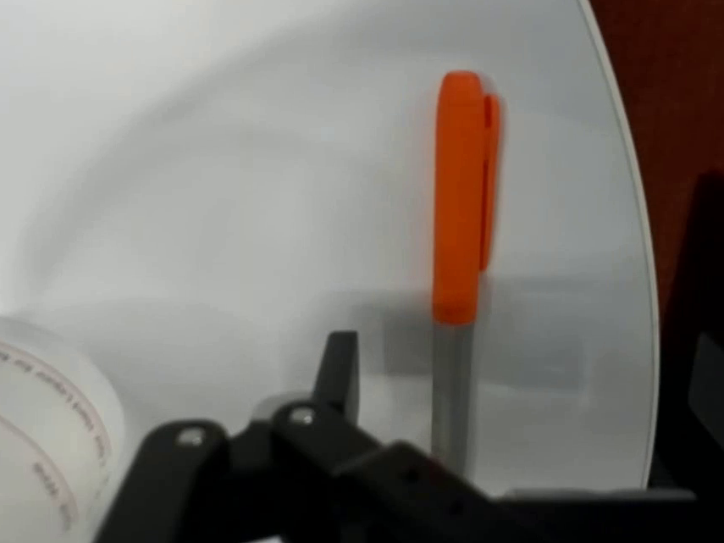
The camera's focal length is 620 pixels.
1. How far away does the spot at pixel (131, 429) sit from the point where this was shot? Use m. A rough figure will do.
0.20
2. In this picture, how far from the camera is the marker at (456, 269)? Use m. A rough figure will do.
0.17
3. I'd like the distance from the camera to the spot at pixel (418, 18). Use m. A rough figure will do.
0.15
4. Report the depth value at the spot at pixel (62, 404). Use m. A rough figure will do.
0.16
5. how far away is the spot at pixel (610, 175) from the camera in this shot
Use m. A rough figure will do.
0.16
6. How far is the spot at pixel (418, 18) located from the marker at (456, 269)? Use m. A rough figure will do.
0.06
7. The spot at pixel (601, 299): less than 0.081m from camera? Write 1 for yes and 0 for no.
0
